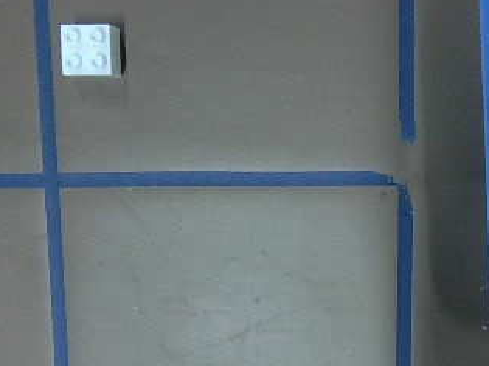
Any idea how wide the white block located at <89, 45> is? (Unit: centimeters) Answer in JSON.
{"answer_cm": 3.7}

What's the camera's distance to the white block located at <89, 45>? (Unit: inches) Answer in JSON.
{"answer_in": 18.4}

